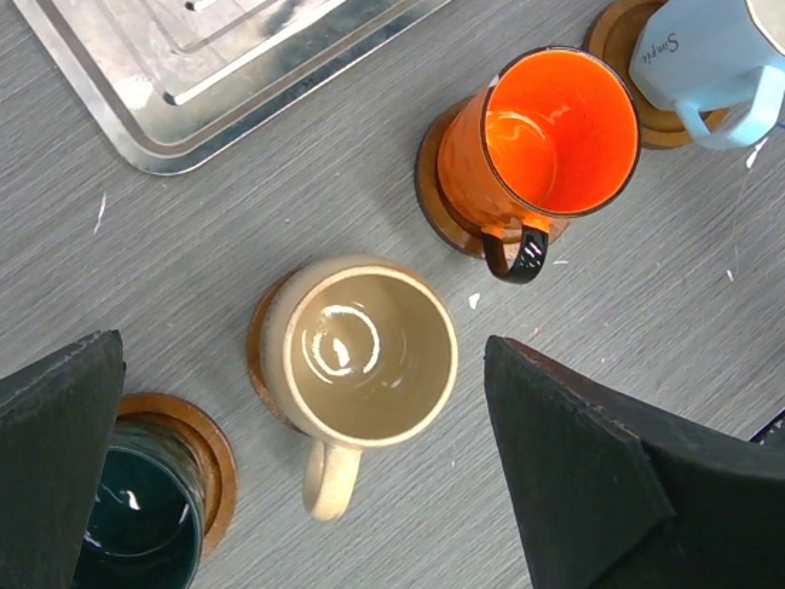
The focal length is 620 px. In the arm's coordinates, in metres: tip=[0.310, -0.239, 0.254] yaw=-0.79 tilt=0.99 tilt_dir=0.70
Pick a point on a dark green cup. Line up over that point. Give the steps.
Dark green cup: pixel (141, 546)
Where the gripper would land: (269, 345)
Offset right in the image ≈ -0.069 m
Offset up in the image ≈ -0.116 m
Image right, in the arm's axes = (cos(yaw), sin(yaw)) = (cos(-0.79), sin(-0.79)) = (0.704, -0.710)
Image up, in the arm's axes = (-sin(yaw), cos(yaw)) = (0.710, 0.704)
Move = offset right × image right + offset up × image up = -0.069 × (0.704, -0.710) + (-0.116) × (0.710, 0.704) = (-0.131, -0.033) m
New position = tip + move = (0.310, -0.239) + (-0.131, -0.033) = (0.179, -0.272) m
Length of the move = √((-0.131)² + (-0.033)²) = 0.135 m
Lined up to begin with (within 0.02 m)? 0.135 ≥ 0.02, so no
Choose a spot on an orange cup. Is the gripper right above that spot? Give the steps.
Orange cup: pixel (540, 140)
Where the gripper would land: (269, 345)
Offset right in the image ≈ 0.178 m
Offset up in the image ≈ 0.131 m
Image right, in the arm's axes = (cos(yaw), sin(yaw)) = (cos(-0.79), sin(-0.79)) = (0.704, -0.710)
Image up, in the arm's axes = (-sin(yaw), cos(yaw)) = (0.710, 0.704)
Move = offset right × image right + offset up × image up = 0.178 × (0.704, -0.710) + 0.131 × (0.710, 0.704) = (0.218, -0.034) m
New position = tip + move = (0.310, -0.239) + (0.218, -0.034) = (0.528, -0.273) m
Length of the move = √(0.218² + (-0.034)²) = 0.221 m
Lined up (within 0.02 m)? 0.221 ≥ 0.02, so no
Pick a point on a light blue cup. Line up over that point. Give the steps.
Light blue cup: pixel (775, 19)
Where the gripper would land: (269, 345)
Offset right in the image ≈ 0.248 m
Offset up in the image ≈ 0.161 m
Image right, in the arm's axes = (cos(yaw), sin(yaw)) = (cos(-0.79), sin(-0.79)) = (0.704, -0.710)
Image up, in the arm's axes = (-sin(yaw), cos(yaw)) = (0.710, 0.704)
Move = offset right × image right + offset up × image up = 0.248 × (0.704, -0.710) + 0.161 × (0.710, 0.704) = (0.289, -0.063) m
New position = tip + move = (0.310, -0.239) + (0.289, -0.063) = (0.599, -0.302) m
Length of the move = √(0.289² + (-0.063)²) = 0.296 m
Lined up to begin with (within 0.02 m)? 0.296 ≥ 0.02, so no
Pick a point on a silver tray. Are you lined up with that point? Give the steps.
Silver tray: pixel (197, 22)
Where the gripper would land: (269, 345)
Offset right in the image ≈ -0.044 m
Offset up in the image ≈ 0.203 m
Image right, in the arm's axes = (cos(yaw), sin(yaw)) = (cos(-0.79), sin(-0.79)) = (0.704, -0.710)
Image up, in the arm's axes = (-sin(yaw), cos(yaw)) = (0.710, 0.704)
Move = offset right × image right + offset up × image up = -0.044 × (0.704, -0.710) + 0.203 × (0.710, 0.704) = (0.113, 0.174) m
New position = tip + move = (0.310, -0.239) + (0.113, 0.174) = (0.423, -0.065) m
Length of the move = √(0.113² + 0.174²) = 0.207 m
Lined up (within 0.02 m)? 0.207 ≥ 0.02, so no
